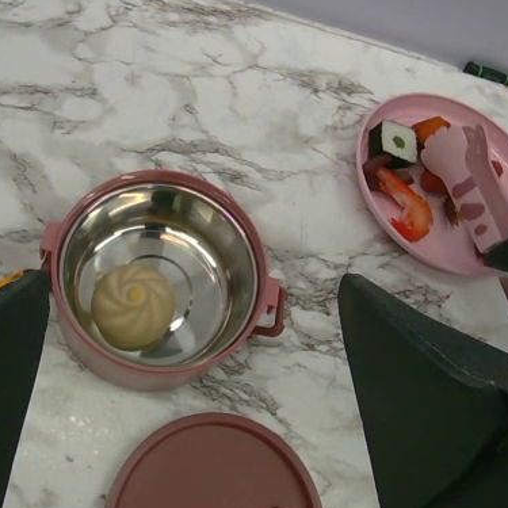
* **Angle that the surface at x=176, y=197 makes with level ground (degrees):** 68
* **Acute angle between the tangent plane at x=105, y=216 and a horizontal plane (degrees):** 77
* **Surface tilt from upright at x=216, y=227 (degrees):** 17
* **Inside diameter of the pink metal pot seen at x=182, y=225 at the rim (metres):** 0.136
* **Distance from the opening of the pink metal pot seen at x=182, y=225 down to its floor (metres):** 0.061
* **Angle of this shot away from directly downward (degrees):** 29
